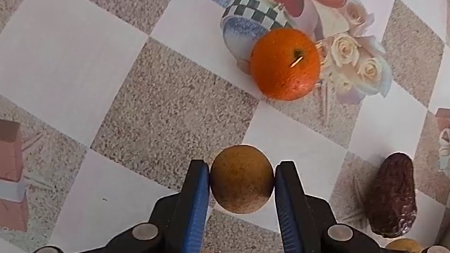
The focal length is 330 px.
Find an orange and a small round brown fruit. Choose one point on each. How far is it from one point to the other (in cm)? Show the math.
Orange: at (285, 63), depth: about 15.2 cm
Small round brown fruit: at (241, 179), depth: about 11.4 cm
Gap across the image: about 4.8 cm
Depth gap = 15.2 - 11.4 = 3.8 cm
Total distance = sqrt(gap across the image^2 + depth gap^2) = sqrt(4.8^2 + 3.8^2) = 6.1 cm
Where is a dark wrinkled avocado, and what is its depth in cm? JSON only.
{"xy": [394, 202], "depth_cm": 16.7}
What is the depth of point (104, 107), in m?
0.14
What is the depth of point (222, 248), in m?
0.15
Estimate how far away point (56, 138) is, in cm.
13.2
